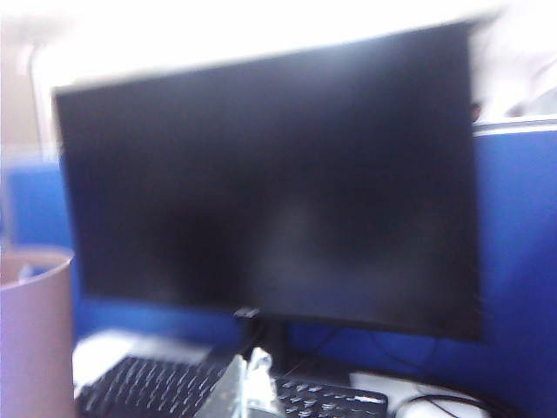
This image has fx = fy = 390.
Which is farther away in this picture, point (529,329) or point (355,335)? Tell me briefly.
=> The more distant is point (355,335).
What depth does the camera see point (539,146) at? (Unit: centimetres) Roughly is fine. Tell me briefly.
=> Approximately 49 cm.
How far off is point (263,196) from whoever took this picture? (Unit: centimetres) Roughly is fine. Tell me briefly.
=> Point (263,196) sits about 53 cm away.
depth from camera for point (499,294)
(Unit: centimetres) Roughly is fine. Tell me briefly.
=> 55 cm or so.
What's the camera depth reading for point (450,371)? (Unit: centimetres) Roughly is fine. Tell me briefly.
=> 61 cm from the camera.
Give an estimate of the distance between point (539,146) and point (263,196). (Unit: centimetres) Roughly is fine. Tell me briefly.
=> Around 35 cm, point to point.
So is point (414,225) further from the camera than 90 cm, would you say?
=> nope
